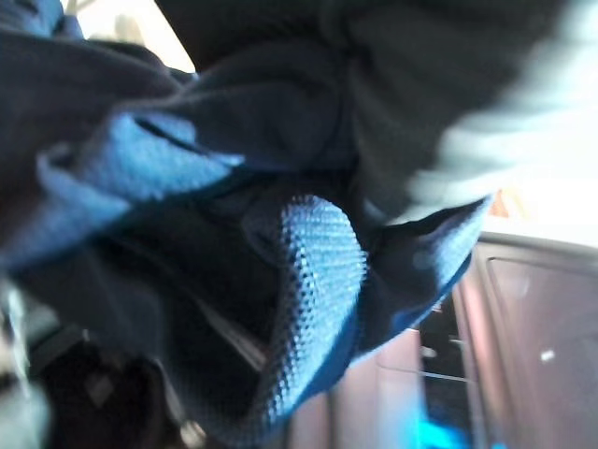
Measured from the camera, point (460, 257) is 3.0 in away.
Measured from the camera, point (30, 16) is 5.1 in away.
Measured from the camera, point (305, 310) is 2.5 in away.
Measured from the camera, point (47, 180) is 2.5 in away.
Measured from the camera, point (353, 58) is 2.3 in away.
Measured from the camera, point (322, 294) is 2.6 in away.
